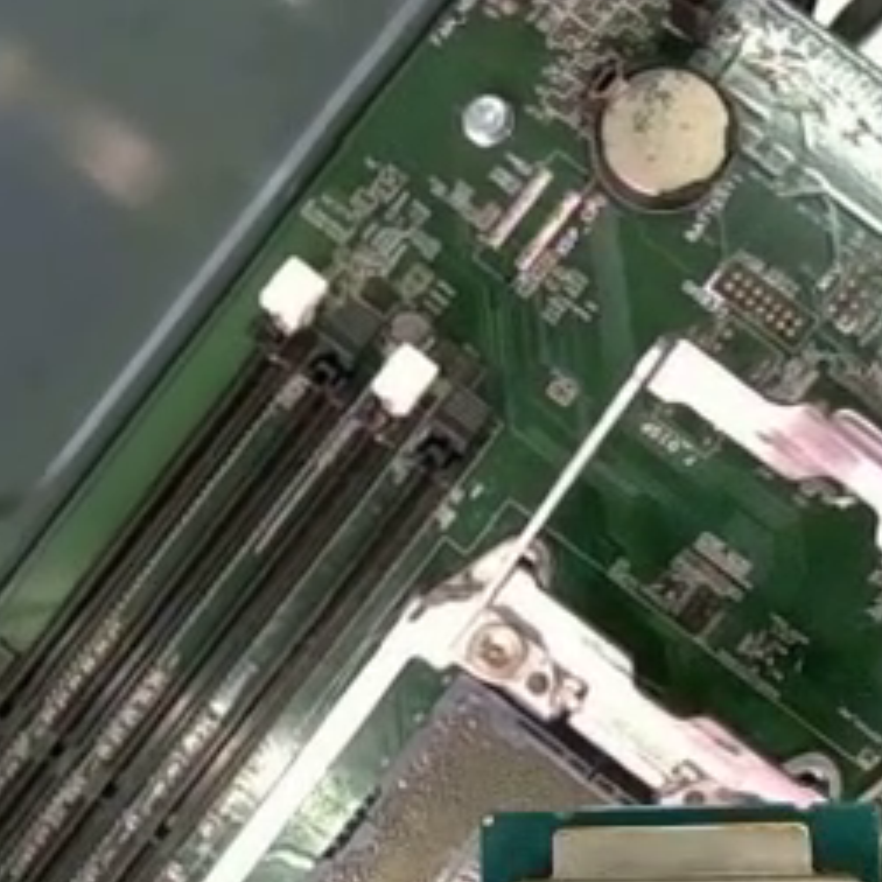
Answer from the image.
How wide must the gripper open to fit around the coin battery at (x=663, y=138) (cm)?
2.2 cm
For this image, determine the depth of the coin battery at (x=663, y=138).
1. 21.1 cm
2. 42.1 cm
1
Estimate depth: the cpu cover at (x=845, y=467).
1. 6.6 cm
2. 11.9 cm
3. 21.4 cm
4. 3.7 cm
3
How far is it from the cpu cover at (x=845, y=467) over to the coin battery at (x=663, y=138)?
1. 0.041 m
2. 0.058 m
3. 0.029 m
2
